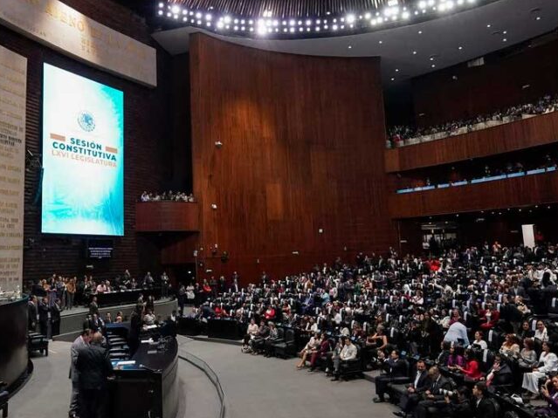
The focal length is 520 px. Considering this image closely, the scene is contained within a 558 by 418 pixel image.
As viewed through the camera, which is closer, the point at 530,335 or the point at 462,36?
the point at 530,335

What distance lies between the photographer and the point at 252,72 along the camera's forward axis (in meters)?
23.2

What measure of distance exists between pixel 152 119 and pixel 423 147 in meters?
12.5

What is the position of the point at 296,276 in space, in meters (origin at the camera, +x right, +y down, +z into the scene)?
(0.69, 2.84, 22.30)

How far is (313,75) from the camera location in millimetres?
25067

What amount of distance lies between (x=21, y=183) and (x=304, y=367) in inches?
367

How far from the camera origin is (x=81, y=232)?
16.5 m

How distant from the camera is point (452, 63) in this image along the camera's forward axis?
27196mm

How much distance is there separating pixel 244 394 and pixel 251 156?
1455cm

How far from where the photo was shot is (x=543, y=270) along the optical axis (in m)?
14.4

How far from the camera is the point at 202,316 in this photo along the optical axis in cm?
1619

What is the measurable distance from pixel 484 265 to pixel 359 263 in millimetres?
6943

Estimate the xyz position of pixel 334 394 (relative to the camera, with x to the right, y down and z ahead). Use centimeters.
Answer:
(94, 325, 929)

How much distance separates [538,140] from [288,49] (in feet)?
35.7

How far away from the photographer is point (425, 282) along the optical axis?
1623 cm

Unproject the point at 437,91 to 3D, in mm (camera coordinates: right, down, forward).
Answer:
(8114, -6093, 28088)

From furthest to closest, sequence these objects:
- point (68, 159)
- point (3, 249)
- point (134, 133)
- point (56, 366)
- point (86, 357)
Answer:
point (134, 133), point (68, 159), point (3, 249), point (56, 366), point (86, 357)

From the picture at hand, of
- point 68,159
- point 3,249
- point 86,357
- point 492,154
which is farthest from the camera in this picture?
point 492,154

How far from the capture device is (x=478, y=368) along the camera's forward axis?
8.47m

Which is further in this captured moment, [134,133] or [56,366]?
[134,133]

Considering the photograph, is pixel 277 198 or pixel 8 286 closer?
pixel 8 286

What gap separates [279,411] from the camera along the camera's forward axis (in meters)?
8.16

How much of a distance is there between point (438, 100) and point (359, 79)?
4865mm
